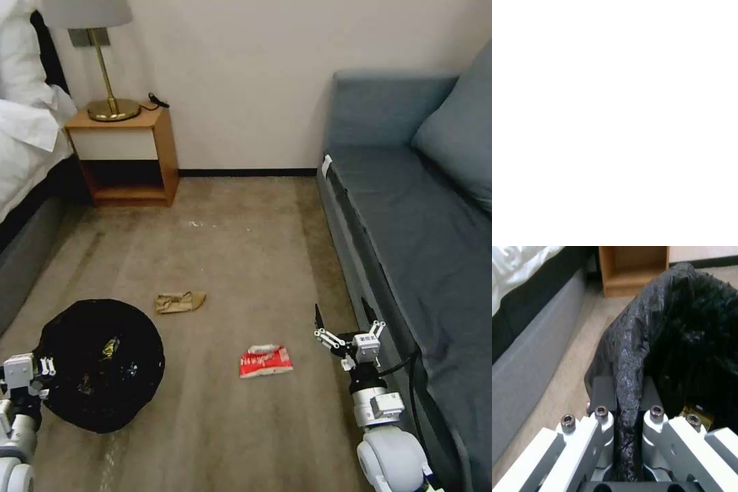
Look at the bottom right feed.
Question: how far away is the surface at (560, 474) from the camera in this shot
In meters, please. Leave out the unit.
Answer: 0.066

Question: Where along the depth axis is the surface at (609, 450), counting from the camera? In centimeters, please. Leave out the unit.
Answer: 10.1

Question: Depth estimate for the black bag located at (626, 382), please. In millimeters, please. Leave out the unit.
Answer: 110

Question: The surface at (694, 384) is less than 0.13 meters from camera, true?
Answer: No

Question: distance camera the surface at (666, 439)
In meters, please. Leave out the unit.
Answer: 0.090

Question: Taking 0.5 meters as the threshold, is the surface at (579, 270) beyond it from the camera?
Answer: Yes

